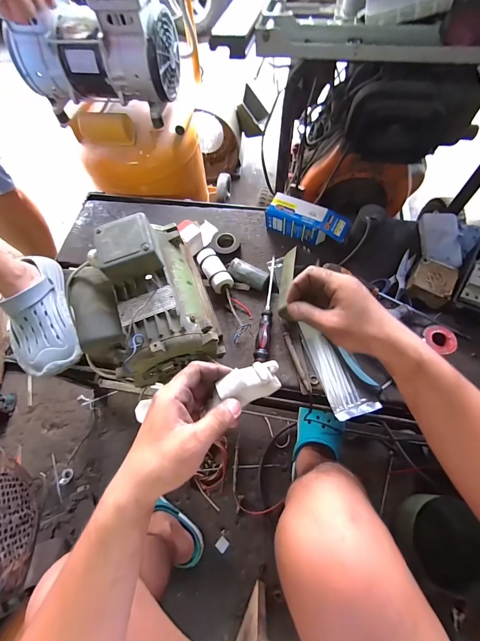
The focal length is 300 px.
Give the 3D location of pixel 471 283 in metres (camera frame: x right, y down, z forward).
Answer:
(0.406, -0.067, 0.527)

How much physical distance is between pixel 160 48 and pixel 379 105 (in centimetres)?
44.4

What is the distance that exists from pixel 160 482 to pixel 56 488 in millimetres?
760

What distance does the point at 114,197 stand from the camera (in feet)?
2.42

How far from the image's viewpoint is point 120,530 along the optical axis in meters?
0.26

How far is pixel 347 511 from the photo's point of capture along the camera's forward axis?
0.987ft

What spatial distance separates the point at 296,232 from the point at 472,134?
1.643 ft

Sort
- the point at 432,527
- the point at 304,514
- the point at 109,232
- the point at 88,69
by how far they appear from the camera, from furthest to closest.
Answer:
the point at 432,527 → the point at 88,69 → the point at 109,232 → the point at 304,514

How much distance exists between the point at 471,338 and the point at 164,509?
0.76 m

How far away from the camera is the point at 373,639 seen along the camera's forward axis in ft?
0.87

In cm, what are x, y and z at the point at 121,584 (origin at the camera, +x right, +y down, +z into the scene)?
(-10.9, 24.2, 27.8)

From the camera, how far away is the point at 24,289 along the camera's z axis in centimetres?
52.4

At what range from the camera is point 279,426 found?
85.5 cm

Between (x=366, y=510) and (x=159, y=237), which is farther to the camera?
(x=159, y=237)

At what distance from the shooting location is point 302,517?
1.009 ft

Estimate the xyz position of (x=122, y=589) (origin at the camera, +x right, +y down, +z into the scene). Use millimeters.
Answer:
(-109, 247, 279)

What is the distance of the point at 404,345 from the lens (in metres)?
0.32

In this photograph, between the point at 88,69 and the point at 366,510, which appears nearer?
the point at 366,510

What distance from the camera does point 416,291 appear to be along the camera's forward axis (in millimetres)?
571

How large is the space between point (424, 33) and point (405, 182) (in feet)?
1.19

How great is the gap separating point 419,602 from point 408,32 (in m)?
0.77

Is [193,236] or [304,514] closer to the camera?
[304,514]

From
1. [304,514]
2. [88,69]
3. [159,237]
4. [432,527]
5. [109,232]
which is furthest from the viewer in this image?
[432,527]
